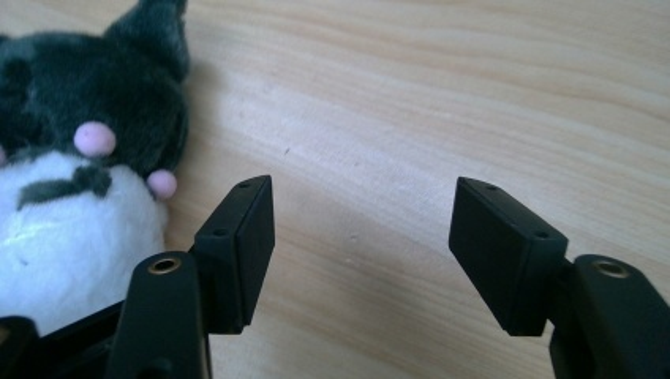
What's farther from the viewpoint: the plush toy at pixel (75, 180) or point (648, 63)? Point (648, 63).
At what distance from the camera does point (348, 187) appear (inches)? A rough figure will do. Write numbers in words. Six inches.
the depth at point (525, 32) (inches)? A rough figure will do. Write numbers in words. Seven inches.
